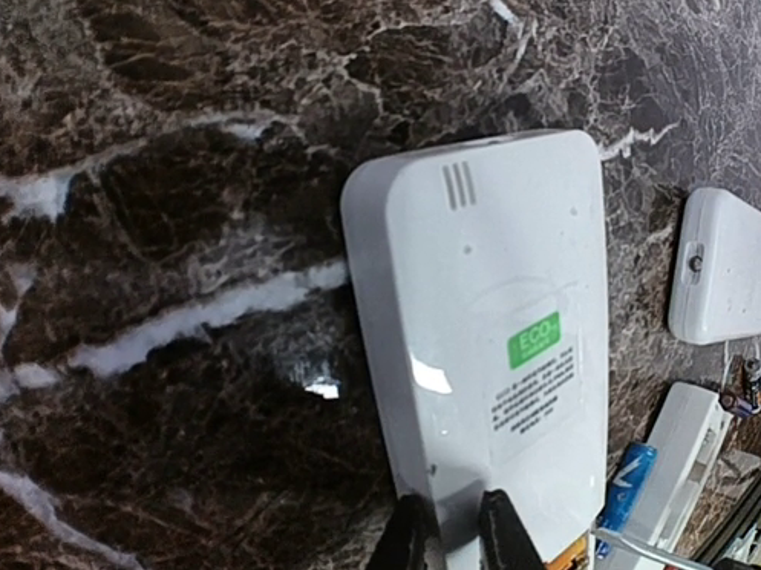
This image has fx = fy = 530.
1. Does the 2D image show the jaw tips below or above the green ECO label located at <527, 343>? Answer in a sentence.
In the 2D image, the jaw tips are below the green ECO label located at <527, 343>.
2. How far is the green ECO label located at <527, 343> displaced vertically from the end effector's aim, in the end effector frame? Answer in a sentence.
It's 1.2 inches up.
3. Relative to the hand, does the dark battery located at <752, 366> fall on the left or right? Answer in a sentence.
Pretty sure it's right.
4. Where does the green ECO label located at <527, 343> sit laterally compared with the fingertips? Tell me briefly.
Estimate: 0.5 inches to the right.
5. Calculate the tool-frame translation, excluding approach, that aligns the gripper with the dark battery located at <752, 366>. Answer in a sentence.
It's 6.6 inches to the right and 3.1 inches down in the gripper's frame.
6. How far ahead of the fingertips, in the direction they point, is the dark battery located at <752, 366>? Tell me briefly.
The dark battery located at <752, 366>: 5.3 inches.
